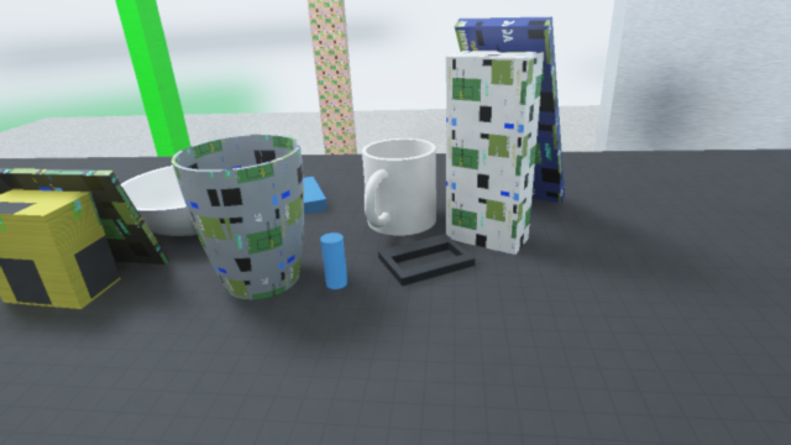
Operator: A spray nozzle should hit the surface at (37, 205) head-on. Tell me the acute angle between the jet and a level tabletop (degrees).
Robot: 90
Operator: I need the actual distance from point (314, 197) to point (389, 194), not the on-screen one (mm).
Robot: 123
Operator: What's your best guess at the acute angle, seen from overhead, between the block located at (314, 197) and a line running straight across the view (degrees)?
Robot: 71
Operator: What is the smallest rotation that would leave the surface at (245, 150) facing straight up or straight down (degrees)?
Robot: 88
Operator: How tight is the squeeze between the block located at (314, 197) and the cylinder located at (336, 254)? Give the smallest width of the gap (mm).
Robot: 149
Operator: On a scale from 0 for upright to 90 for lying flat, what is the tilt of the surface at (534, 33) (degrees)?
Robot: 30
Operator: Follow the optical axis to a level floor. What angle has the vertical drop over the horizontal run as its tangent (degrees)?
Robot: 25
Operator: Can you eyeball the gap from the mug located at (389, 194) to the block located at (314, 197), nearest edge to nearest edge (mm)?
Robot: 56
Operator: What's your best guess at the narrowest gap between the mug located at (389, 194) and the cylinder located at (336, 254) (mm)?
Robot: 53
